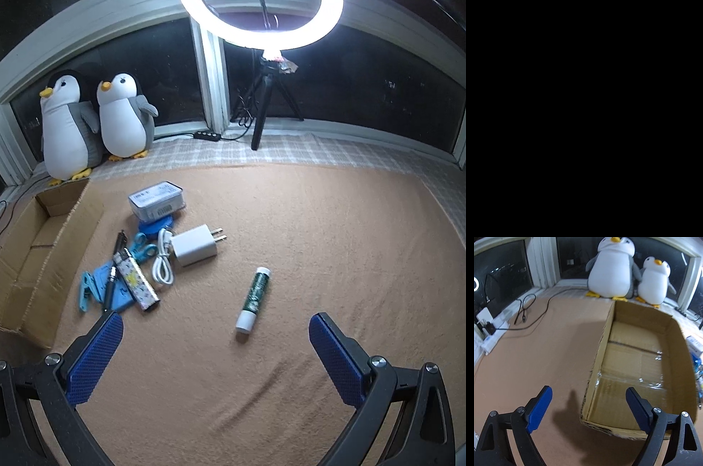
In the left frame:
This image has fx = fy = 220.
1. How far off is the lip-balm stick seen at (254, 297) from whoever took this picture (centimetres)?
20.6
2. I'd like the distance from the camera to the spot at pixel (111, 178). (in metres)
0.405
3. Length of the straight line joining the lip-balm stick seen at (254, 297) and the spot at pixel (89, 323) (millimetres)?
192
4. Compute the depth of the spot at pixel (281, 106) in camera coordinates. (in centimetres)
48.5
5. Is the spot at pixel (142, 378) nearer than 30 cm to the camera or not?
Yes
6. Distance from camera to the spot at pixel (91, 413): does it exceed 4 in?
Yes
